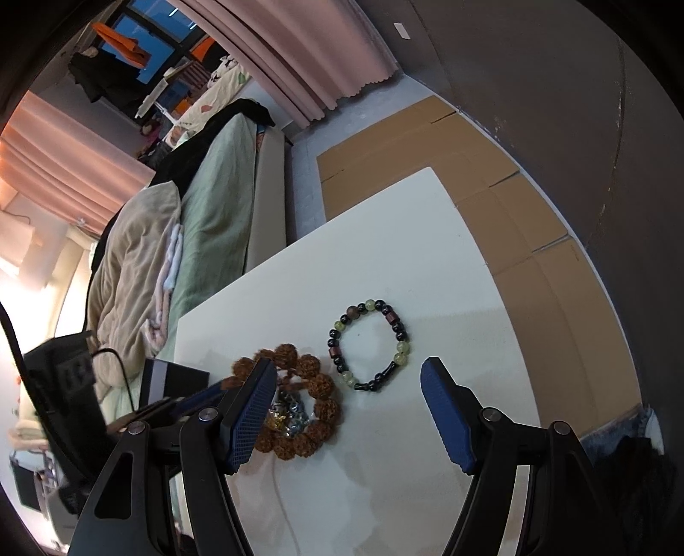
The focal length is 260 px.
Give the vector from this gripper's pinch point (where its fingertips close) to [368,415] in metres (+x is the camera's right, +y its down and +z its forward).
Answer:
(0.015, 0.047, 0.040)

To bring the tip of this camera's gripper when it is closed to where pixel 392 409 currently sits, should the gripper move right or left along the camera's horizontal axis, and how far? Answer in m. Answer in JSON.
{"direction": "right", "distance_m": 0.030}

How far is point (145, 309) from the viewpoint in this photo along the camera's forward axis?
0.457 metres

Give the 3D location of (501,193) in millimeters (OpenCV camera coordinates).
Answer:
(445, -288, 621)

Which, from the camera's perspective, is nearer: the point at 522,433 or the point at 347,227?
the point at 522,433

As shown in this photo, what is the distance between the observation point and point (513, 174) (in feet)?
2.017

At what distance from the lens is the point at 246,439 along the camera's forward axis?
7.2cm

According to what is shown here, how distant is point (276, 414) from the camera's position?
19.2cm

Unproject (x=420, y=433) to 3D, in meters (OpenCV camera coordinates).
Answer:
(0.047, 0.087, 0.145)

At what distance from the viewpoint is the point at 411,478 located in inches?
5.30

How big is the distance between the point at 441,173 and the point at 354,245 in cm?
71.2

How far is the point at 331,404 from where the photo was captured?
0.179 m

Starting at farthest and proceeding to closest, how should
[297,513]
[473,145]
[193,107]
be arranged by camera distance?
[193,107], [473,145], [297,513]

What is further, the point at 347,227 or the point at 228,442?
the point at 347,227

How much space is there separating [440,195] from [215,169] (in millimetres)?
768

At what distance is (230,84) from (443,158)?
1312mm

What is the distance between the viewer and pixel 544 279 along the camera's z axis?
0.490 m

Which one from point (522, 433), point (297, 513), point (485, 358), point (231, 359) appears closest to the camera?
point (522, 433)

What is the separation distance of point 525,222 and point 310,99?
1287 millimetres

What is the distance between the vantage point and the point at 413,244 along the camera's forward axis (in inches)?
7.78

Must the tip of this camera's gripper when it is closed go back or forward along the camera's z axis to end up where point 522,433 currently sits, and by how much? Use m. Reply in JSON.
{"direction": "back", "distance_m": 0.069}

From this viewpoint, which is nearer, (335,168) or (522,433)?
(522,433)

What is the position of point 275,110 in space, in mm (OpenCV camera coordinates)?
(-421, -1110, 1265)

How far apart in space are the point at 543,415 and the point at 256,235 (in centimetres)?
86.9

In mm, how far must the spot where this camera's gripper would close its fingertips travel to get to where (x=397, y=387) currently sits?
56

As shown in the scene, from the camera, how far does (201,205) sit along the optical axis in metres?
0.610

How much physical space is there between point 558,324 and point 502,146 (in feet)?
1.977
